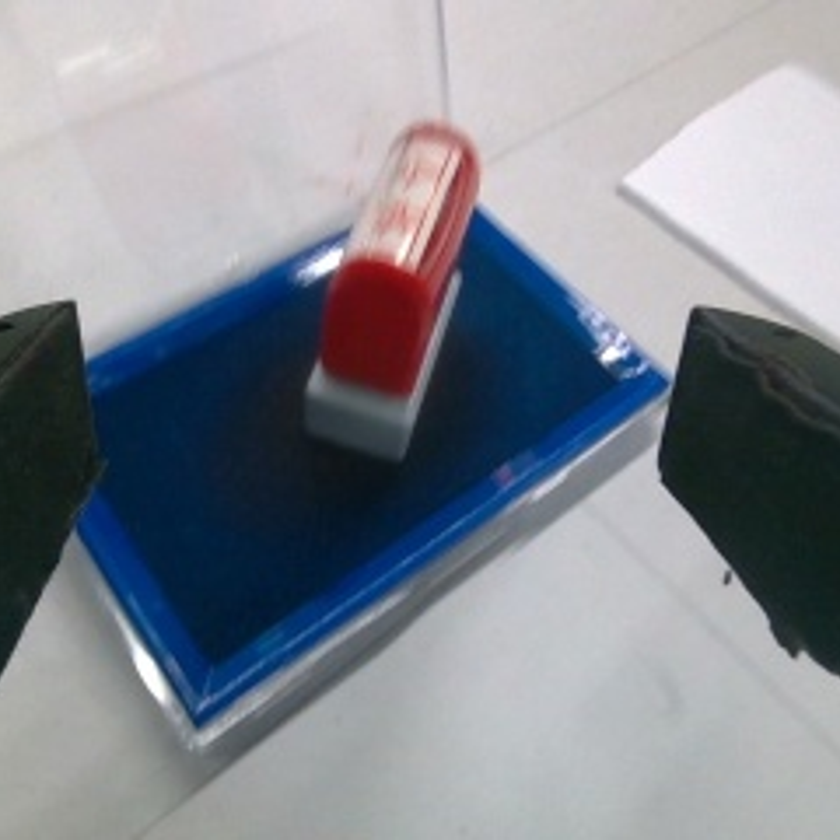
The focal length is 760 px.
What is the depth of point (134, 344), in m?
0.18
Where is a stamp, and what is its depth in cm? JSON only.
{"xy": [393, 323], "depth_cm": 13.3}
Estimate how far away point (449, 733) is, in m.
0.15
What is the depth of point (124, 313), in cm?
20.2
